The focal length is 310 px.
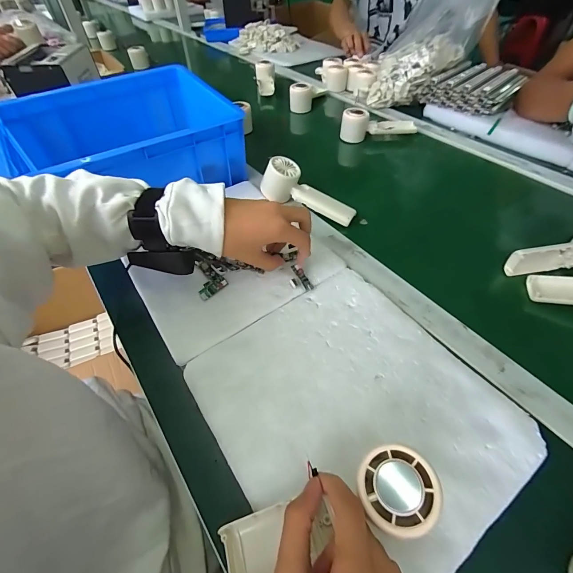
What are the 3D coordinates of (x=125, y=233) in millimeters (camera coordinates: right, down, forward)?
(-166, -55, 319)

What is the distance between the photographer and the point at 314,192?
20.08 inches

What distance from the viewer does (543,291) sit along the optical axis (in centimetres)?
38.8

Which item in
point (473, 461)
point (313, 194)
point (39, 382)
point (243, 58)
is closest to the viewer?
point (39, 382)

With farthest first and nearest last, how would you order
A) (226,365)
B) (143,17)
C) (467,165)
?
(143,17) → (467,165) → (226,365)

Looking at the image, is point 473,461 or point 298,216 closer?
point 473,461

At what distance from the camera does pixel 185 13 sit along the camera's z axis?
1614 millimetres

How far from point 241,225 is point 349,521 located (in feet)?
0.867

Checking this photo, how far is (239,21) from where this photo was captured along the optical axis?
1.233 metres

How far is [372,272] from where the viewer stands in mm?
418

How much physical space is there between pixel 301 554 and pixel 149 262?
0.997ft

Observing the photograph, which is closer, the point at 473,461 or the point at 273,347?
the point at 473,461

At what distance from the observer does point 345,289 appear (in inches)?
15.61

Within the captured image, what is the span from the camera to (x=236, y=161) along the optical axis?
1.765 ft

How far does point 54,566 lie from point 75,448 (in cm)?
8.3

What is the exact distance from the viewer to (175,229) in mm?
308

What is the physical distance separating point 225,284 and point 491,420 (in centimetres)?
31.8

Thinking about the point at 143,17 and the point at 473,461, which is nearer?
the point at 473,461

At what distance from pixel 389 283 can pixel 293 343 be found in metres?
0.158

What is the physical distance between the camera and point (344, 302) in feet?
1.261

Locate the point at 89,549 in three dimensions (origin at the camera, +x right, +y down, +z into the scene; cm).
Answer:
(-16.3, 21.7, 25.5)

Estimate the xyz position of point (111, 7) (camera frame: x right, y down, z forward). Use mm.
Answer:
(-1136, -1810, 2000)

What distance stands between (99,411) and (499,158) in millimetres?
779
